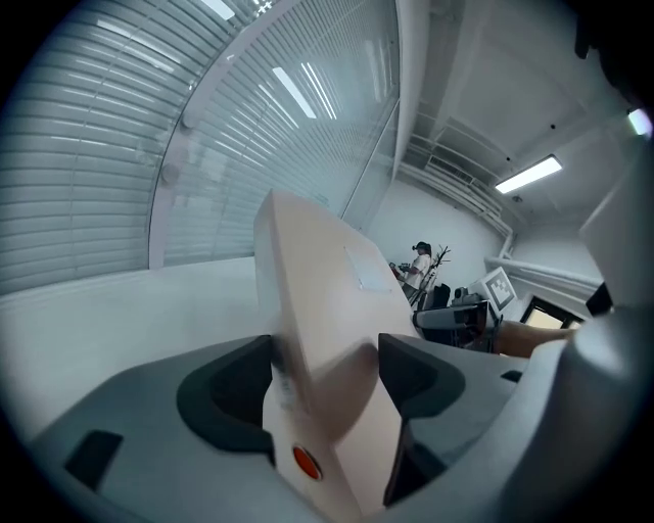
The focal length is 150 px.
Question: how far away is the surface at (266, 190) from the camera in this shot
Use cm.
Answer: Roughly 43.5 centimeters

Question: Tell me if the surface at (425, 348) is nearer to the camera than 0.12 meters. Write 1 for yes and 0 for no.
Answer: 1

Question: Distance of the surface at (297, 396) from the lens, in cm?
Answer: Roughly 6.4 centimeters

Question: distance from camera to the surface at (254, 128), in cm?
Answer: Roughly 28.6 centimeters

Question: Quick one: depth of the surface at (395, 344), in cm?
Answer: Roughly 7.5 centimeters

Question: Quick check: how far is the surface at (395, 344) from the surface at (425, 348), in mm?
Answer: Roughly 17 millimeters

